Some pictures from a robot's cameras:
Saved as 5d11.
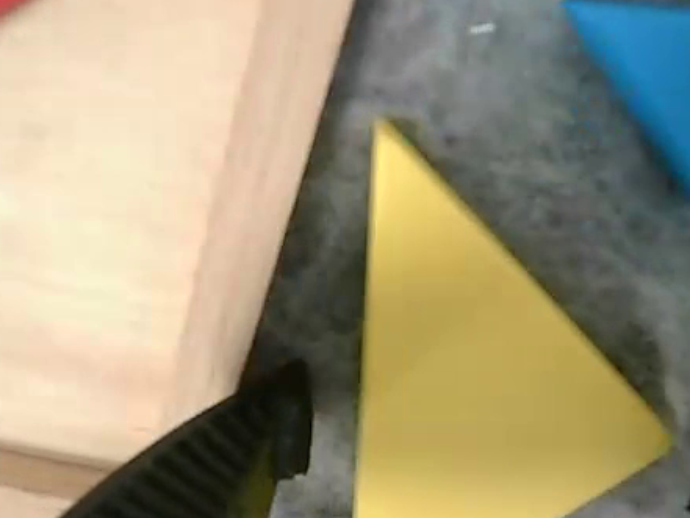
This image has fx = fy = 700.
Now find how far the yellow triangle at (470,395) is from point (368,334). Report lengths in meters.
about 0.019m
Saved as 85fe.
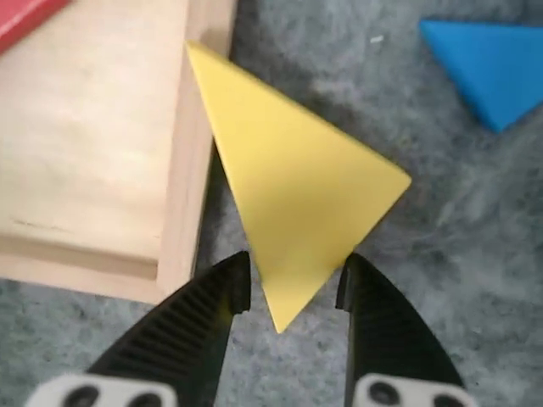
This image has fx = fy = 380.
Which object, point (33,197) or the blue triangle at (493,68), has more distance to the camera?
point (33,197)
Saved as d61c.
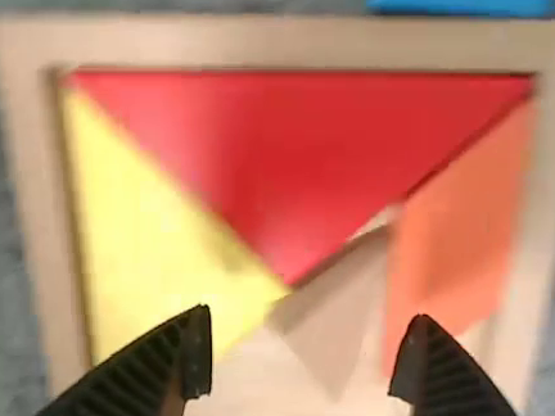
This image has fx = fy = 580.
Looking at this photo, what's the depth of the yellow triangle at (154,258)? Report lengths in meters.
about 0.136m
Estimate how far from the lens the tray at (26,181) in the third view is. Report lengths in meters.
about 0.131m
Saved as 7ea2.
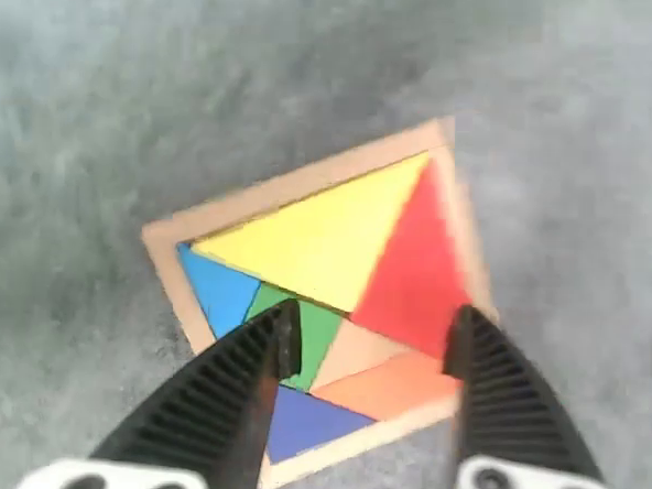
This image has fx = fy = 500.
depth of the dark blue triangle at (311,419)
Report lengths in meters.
about 0.212m
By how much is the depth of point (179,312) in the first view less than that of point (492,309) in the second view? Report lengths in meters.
0.028m
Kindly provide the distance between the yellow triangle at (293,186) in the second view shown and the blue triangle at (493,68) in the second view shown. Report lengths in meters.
about 0.056m
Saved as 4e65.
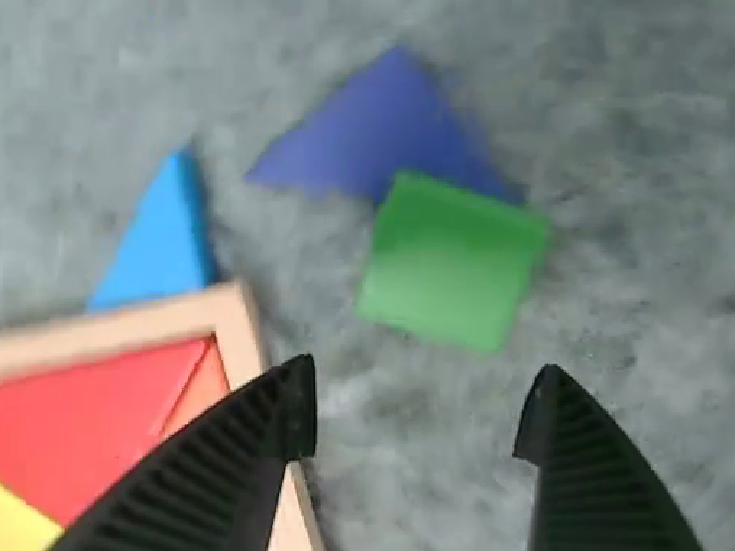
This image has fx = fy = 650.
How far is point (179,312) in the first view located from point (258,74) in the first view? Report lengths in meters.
about 0.038m
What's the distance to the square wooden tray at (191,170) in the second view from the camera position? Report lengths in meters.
about 0.109m
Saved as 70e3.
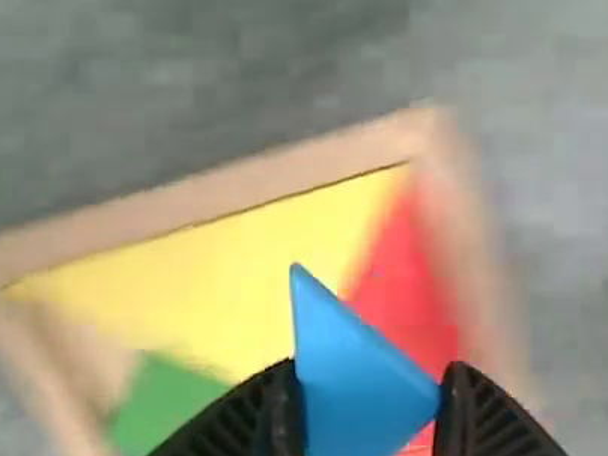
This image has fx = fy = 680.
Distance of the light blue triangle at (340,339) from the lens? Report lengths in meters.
about 0.117m
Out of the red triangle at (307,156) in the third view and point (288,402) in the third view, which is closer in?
the red triangle at (307,156) in the third view
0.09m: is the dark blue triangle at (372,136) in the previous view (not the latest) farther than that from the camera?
yes
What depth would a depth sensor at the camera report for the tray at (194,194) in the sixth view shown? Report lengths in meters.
about 0.159m
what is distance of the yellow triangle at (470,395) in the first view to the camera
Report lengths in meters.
about 0.107m
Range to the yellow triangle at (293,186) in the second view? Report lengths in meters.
about 0.102m
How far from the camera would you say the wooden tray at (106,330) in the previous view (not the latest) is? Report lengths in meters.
about 0.169m
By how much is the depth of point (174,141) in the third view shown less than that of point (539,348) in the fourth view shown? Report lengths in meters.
0.098m
